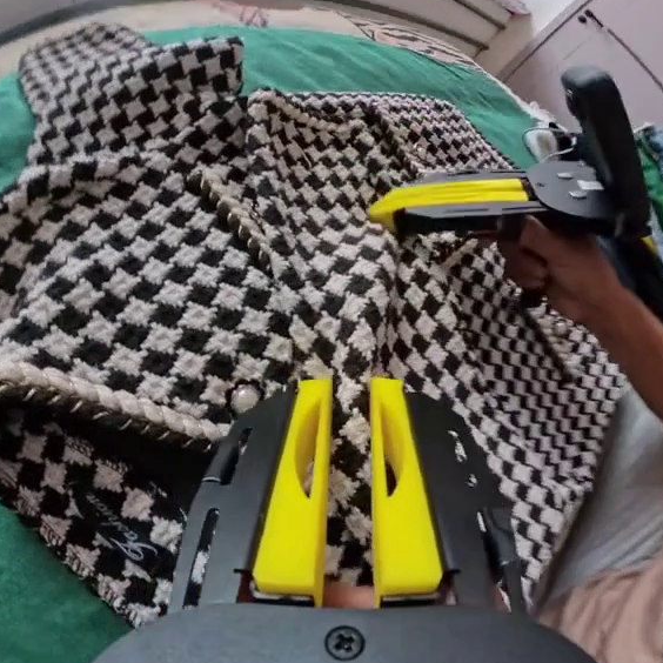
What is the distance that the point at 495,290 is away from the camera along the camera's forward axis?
0.37 meters

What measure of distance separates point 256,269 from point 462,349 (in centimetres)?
20.6

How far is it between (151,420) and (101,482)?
0.176 feet

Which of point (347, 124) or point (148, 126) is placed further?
point (347, 124)

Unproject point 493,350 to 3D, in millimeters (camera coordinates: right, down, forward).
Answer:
(178, 17, 339)

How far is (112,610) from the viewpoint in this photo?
0.14 m

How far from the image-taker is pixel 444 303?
12.78 inches

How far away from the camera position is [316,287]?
27.6 centimetres

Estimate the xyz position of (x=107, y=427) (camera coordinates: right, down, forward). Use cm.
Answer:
(-14.0, 5.3, 17.3)

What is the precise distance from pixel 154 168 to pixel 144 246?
0.284 feet

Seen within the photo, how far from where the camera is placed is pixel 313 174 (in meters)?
0.34

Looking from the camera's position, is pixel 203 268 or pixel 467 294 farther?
pixel 467 294

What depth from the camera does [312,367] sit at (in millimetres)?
236

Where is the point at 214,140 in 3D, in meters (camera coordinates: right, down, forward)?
(-0.117, -0.193, 0.297)

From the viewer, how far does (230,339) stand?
230 millimetres

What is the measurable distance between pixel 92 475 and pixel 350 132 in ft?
1.43

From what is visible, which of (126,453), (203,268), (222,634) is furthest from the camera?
(203,268)

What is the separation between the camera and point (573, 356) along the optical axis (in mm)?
381

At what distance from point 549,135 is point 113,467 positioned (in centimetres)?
108.5

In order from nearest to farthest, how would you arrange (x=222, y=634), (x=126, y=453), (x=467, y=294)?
(x=222, y=634), (x=126, y=453), (x=467, y=294)

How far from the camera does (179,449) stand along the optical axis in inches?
7.48

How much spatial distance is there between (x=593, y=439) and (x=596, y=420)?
33mm

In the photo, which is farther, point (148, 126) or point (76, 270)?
point (148, 126)
